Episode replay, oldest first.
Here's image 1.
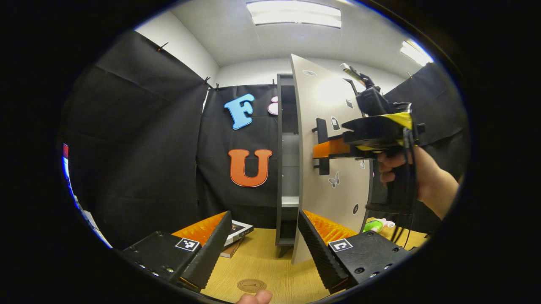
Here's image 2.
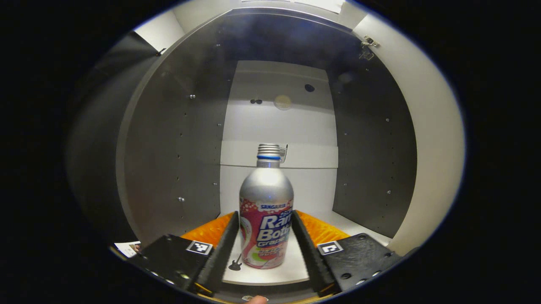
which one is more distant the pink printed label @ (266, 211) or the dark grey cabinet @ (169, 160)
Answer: The dark grey cabinet.
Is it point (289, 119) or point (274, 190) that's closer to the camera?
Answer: Point (274, 190).
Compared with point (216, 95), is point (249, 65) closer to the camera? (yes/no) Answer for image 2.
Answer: No.
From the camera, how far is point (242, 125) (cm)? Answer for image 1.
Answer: About 101.9 centimeters.
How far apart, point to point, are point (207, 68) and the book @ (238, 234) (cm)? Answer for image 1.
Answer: About 218.9 centimeters.
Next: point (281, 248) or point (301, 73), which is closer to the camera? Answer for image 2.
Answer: Point (281, 248).
